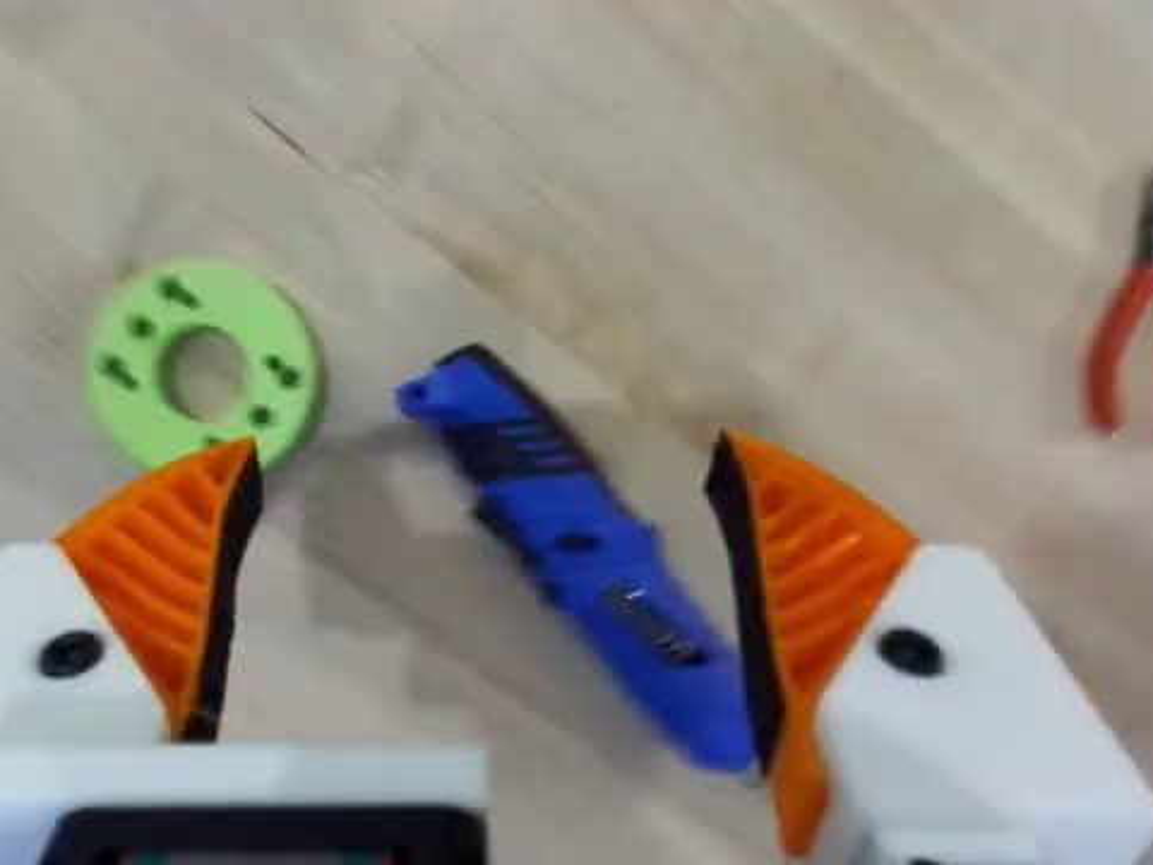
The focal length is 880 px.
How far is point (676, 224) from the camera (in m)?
0.39
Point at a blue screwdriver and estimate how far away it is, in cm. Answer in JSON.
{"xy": [592, 577], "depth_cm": 34.4}
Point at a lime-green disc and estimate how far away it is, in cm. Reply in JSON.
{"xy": [202, 364], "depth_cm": 36.6}
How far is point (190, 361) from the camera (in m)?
0.37
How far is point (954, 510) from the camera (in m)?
0.40
